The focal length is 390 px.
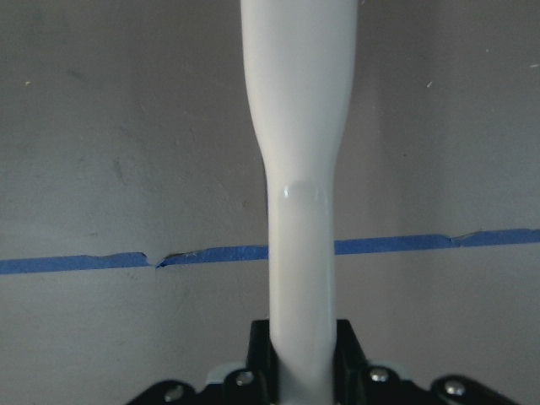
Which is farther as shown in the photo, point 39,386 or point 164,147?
point 39,386

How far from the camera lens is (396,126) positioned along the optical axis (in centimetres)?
22.8

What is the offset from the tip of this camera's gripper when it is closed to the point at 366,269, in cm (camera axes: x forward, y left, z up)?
(9.1, -4.9, 1.6)

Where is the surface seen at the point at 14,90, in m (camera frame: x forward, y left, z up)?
(0.224, 0.147, 0.065)

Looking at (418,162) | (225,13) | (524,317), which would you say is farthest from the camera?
(524,317)

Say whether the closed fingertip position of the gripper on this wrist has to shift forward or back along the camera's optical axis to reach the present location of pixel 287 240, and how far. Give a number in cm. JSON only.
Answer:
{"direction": "back", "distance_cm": 2.1}

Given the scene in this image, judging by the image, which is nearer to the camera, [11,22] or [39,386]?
[11,22]

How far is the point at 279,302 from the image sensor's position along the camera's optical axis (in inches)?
5.48

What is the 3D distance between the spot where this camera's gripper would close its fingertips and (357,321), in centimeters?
11.2

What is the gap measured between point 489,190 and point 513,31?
9.0 centimetres

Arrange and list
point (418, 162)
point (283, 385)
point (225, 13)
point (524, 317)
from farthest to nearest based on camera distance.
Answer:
point (524, 317)
point (418, 162)
point (225, 13)
point (283, 385)

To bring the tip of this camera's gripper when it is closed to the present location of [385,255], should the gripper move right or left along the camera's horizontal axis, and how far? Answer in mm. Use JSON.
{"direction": "right", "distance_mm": 60}

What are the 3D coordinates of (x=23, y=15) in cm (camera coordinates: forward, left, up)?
(21.4, 13.6, 10.4)

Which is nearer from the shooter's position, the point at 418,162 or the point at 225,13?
the point at 225,13

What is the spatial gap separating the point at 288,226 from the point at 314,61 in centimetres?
6.1

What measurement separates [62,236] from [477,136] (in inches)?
10.25

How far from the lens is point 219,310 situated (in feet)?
0.85

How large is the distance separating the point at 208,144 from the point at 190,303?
105mm

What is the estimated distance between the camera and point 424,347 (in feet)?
0.87

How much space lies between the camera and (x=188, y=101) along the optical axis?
0.739 ft

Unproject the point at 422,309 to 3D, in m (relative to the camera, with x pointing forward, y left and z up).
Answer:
(0.258, -0.100, -0.069)

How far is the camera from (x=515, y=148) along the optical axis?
9.10 inches

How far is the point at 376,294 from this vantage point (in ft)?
0.84

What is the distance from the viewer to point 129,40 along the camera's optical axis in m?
0.22

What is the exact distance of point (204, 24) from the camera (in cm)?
21.4

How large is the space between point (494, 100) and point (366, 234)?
10.6 cm
